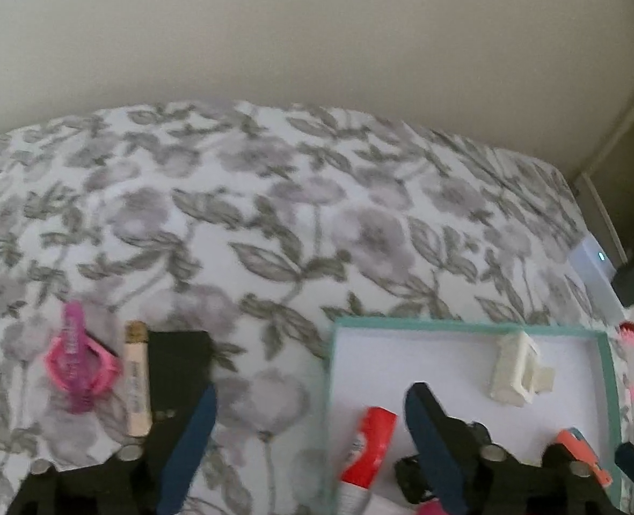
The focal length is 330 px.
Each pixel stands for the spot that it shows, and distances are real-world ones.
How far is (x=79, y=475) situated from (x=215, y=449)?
0.15 m

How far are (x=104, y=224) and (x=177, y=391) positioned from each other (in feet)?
0.59

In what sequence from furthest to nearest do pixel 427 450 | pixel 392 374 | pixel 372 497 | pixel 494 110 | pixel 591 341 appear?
pixel 494 110, pixel 591 341, pixel 392 374, pixel 372 497, pixel 427 450

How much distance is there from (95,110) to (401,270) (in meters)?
0.46

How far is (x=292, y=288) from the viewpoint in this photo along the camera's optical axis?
0.25 meters

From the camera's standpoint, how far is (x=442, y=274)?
277mm

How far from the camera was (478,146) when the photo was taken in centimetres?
39.9

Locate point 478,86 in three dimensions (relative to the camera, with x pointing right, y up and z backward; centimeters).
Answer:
(22.4, 24.9, -38.1)

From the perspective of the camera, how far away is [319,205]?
0.29 metres

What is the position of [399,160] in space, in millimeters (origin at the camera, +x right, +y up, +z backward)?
(90, 109, -349)

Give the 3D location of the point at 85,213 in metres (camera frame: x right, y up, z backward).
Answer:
(-0.226, 0.051, -0.266)

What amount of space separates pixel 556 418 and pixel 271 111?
445 millimetres

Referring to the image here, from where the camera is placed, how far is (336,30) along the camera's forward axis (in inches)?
13.30

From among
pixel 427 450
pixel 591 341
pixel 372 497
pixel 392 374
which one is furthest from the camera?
pixel 591 341

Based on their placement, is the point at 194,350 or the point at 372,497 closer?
the point at 372,497

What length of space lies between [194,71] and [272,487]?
464mm

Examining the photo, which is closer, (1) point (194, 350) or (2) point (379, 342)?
(1) point (194, 350)

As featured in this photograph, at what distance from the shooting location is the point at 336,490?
0.16 m

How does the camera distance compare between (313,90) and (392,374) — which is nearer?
(392,374)

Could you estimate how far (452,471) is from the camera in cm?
6.8

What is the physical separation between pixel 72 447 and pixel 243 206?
238 millimetres

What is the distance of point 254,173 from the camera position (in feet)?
1.02

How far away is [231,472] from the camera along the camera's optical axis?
0.17 metres
